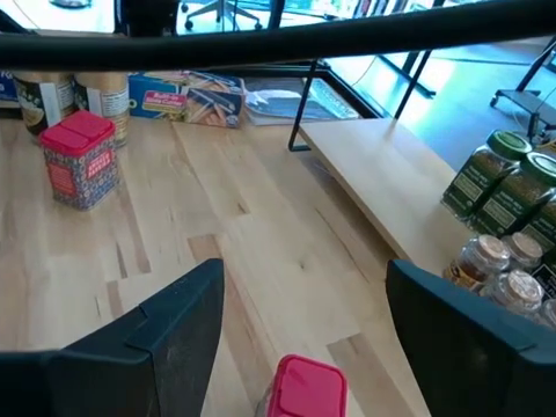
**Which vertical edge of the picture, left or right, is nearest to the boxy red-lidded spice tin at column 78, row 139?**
Left.

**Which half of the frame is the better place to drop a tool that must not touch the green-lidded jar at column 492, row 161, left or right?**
Left.

